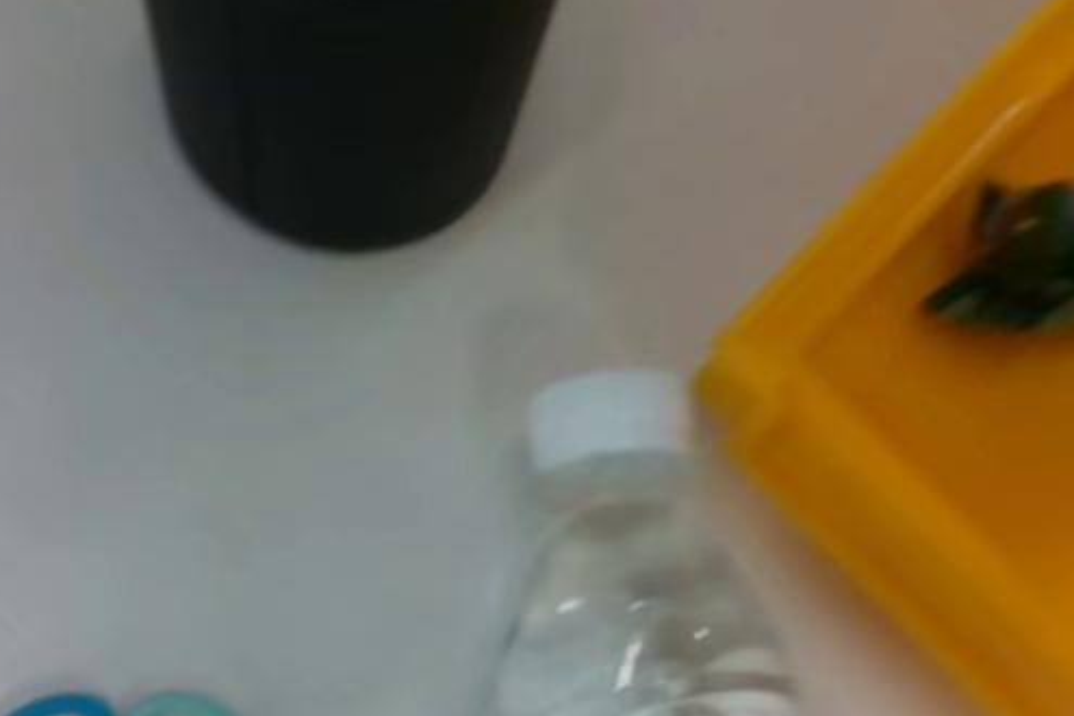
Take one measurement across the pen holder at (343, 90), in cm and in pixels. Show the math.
True span: about 7.1 cm
Edge pixels: (165, 101), (519, 101)
Span in the image = 519 - 165 = 354 px
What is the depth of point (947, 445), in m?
0.305
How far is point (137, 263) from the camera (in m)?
0.288
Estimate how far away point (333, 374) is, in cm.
28.8
